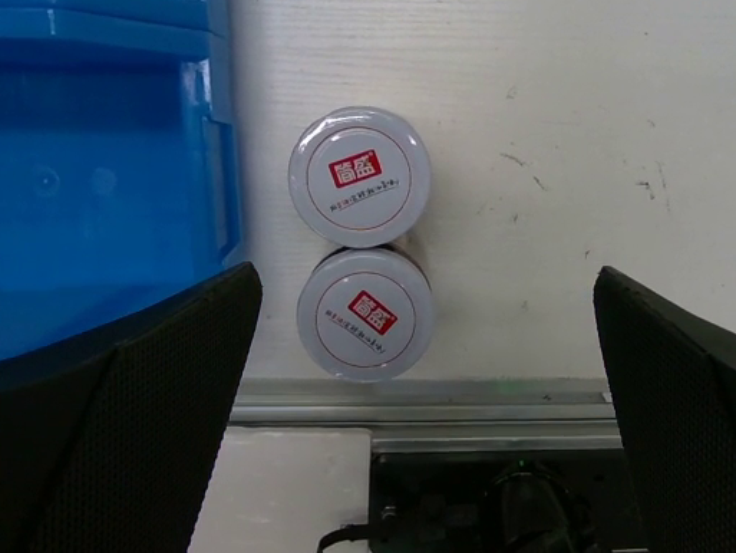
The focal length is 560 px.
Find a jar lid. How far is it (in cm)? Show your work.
Location: (357, 161)
Opposite edges: (289, 177), (431, 177)
Span in the image = 431 - 289 = 142 px
Actual span: about 6.0 cm
Distance from the camera = focal length * actual span / span in the image = 560 * 6.0 / 142 = 23.7 cm
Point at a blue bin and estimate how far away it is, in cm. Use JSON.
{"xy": [115, 211], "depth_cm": 32.3}
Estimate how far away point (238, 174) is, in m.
0.307
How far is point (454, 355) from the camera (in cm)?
35.7
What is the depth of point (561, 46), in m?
0.330
